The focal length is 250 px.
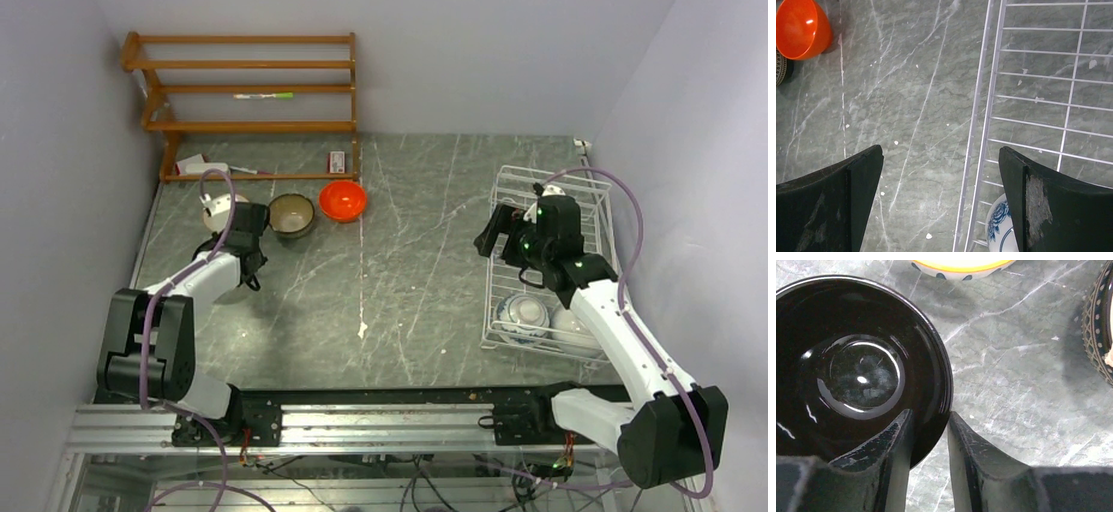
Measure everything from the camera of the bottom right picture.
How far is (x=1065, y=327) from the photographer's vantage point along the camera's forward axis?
18.6 centimetres

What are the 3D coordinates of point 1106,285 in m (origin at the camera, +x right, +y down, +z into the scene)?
(0.081, -0.050, 0.128)

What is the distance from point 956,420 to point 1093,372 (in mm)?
127

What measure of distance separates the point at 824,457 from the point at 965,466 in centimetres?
10.3

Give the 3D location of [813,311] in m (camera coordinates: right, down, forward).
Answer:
(-0.073, -0.041, 0.135)

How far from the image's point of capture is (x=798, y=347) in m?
0.148

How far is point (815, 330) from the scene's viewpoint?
147 millimetres

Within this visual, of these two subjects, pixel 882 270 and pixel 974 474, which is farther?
pixel 882 270

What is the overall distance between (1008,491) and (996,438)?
15.3 centimetres

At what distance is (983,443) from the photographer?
0.318 feet

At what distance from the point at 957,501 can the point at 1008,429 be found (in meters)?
0.108

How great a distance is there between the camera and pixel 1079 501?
0.104 feet

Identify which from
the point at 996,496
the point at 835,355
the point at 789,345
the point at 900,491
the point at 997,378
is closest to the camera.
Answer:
the point at 996,496

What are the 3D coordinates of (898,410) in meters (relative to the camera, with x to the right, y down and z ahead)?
(-0.031, 0.016, 0.168)

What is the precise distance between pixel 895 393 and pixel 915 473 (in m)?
0.068

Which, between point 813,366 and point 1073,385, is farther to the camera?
point 1073,385

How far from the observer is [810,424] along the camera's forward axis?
152 millimetres

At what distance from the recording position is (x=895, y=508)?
86 millimetres

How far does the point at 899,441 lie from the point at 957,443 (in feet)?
0.074

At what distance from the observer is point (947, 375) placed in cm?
13.7

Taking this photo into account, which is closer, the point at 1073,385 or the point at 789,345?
the point at 789,345

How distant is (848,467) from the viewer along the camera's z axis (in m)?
0.068

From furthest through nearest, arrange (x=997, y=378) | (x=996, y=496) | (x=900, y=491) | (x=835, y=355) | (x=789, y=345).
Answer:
(x=997, y=378)
(x=835, y=355)
(x=789, y=345)
(x=900, y=491)
(x=996, y=496)
